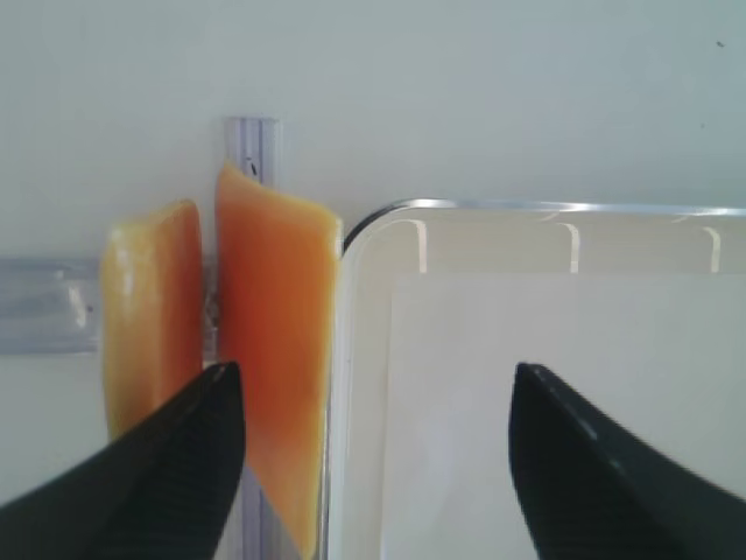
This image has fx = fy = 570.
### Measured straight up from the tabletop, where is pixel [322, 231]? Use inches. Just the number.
3.3

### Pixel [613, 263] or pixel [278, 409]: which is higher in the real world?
pixel [278, 409]

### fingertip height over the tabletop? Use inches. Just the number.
3.9

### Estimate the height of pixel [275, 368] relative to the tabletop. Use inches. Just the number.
2.6

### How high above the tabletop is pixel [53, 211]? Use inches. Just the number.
0.0

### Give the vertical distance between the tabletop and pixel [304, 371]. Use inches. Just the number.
3.2

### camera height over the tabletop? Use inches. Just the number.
8.2

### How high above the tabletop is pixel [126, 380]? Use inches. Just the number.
3.8

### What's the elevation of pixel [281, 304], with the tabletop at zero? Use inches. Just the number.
2.7

